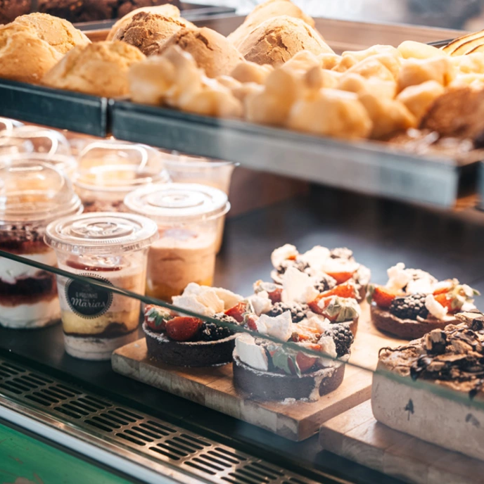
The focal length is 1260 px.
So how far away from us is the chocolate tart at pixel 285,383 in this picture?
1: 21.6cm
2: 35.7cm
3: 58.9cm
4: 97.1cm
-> 4
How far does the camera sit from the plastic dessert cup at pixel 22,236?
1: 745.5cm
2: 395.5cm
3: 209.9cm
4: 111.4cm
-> 4
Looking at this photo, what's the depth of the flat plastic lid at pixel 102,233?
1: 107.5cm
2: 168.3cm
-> 1
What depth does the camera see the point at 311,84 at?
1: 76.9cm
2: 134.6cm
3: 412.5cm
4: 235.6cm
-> 1
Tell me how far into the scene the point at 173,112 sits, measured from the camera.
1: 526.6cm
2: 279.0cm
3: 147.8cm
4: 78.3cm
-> 4
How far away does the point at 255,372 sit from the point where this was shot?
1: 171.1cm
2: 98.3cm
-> 2
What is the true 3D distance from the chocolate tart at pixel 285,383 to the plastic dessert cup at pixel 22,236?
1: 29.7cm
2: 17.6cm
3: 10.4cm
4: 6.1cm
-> 1
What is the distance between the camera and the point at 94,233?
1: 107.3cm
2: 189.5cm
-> 1
